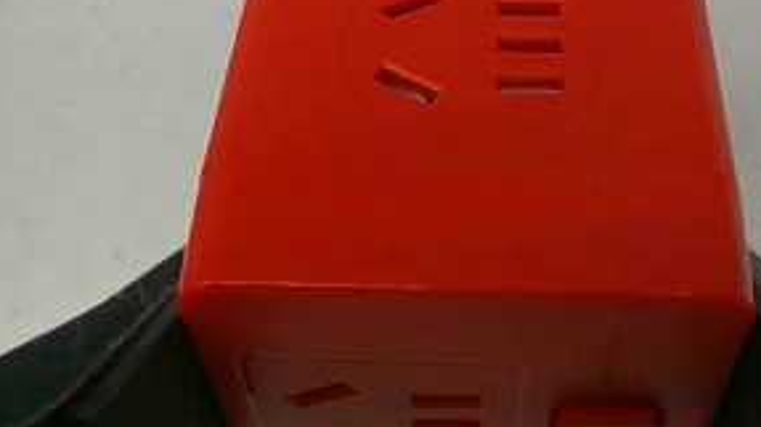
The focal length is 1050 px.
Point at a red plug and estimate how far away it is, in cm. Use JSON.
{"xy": [468, 295], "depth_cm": 10.4}
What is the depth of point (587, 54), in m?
0.123
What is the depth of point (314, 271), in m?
0.105
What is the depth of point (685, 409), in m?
0.119
